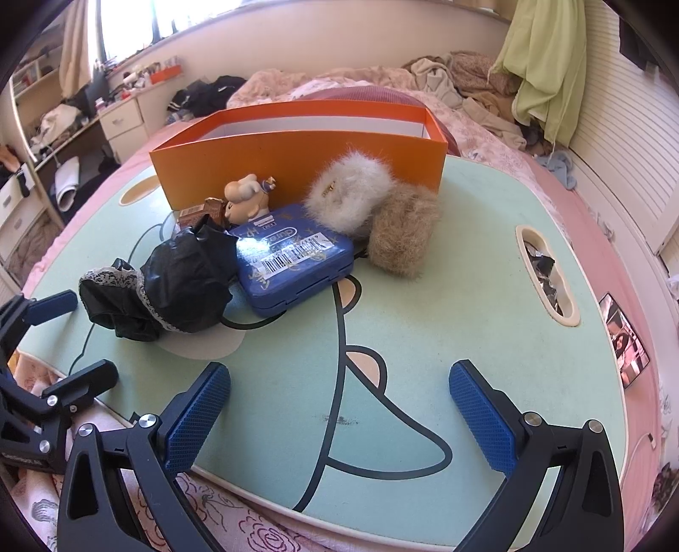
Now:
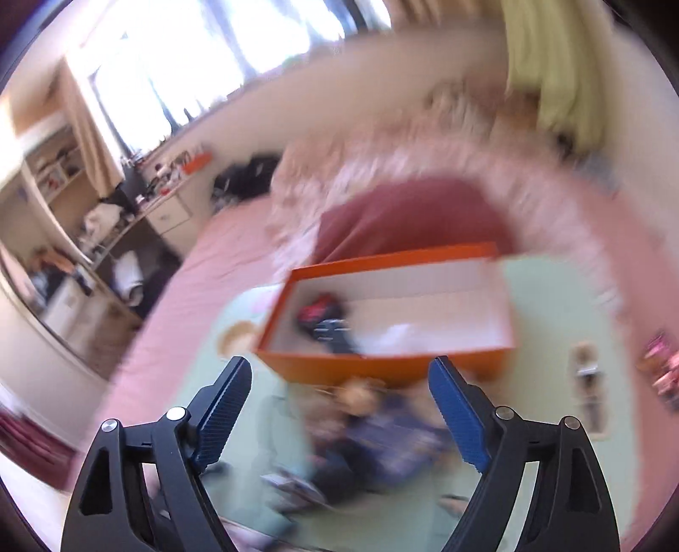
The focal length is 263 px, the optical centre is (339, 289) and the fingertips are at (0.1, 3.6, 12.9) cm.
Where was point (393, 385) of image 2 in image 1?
[289, 197]
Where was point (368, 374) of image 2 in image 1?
[266, 171]
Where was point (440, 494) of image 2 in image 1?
[347, 345]
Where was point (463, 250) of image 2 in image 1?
[405, 110]
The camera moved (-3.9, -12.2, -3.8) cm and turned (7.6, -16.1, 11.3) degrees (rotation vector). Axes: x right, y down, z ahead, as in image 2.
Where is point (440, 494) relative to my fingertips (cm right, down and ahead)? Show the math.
In image 1: (347, 345)
Lens distortion: too large to triangulate
Depth ~ 14.9 cm
Right of the camera ~ 8.0 cm
Down from the camera ~ 16.2 cm
Offset = (right, down, depth) - fingertips = (8.0, 16.2, 14.9) - (0.1, 3.6, 12.9) = (7.9, 12.6, 2.0) cm
Would closing now pinch that exact spot? no
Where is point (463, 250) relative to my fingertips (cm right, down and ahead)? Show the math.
In image 1: (405, 110)
Lens distortion: too large to triangulate
Depth ~ 24.2 cm
Right of the camera ~ 12.5 cm
Down from the camera ~ -3.9 cm
Offset = (right, down, depth) - fingertips = (12.5, -3.9, 24.2) - (0.1, 3.6, 12.9) = (12.4, -7.5, 11.3) cm
Would closing now pinch that exact spot? no
